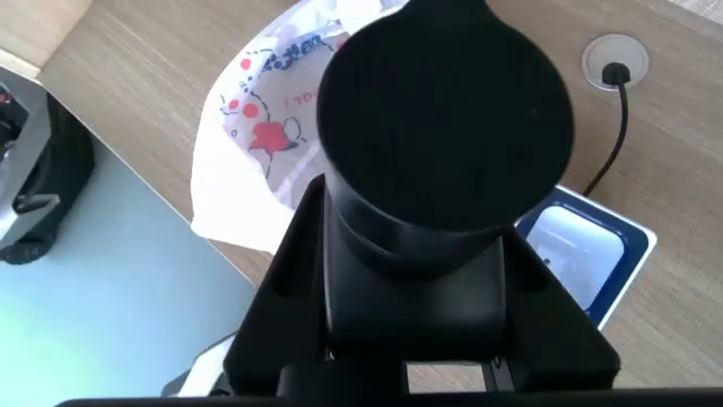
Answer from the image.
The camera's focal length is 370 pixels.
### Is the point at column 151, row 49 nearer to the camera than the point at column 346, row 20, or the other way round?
The point at column 346, row 20

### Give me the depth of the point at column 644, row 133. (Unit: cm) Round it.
About 34 centimetres

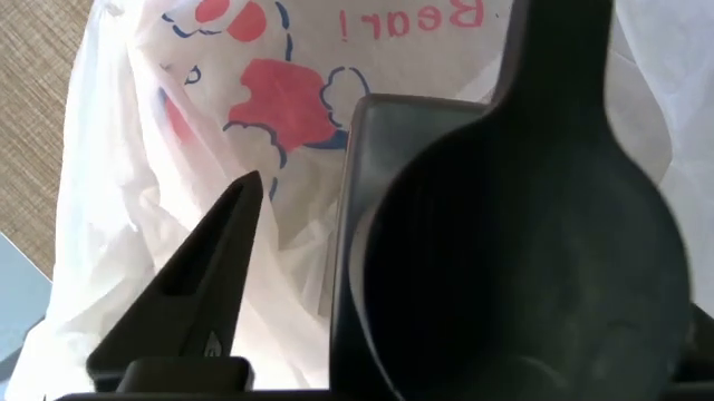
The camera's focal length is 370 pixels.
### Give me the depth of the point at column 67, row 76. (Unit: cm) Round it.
About 16 centimetres

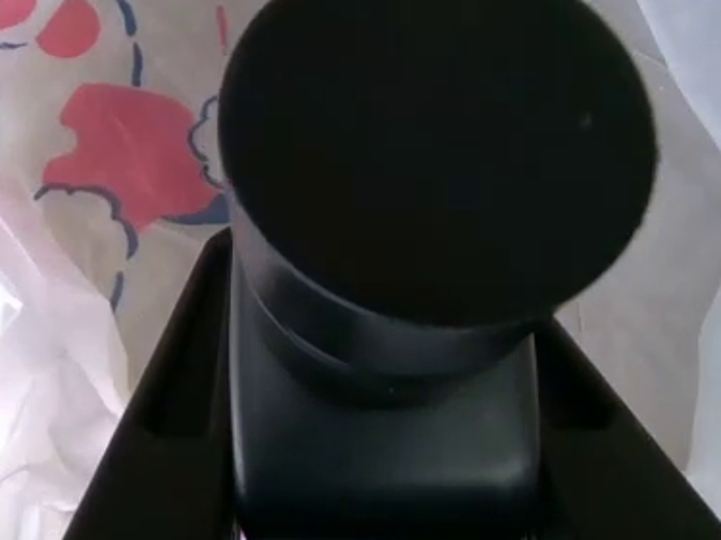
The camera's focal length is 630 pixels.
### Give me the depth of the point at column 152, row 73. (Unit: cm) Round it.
About 17 centimetres

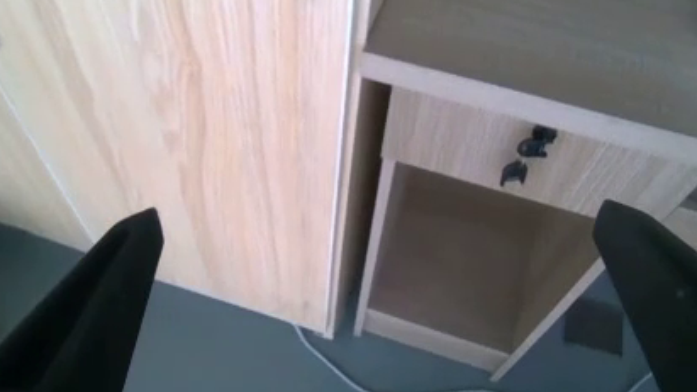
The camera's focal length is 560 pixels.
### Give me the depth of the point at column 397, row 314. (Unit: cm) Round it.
About 99 centimetres

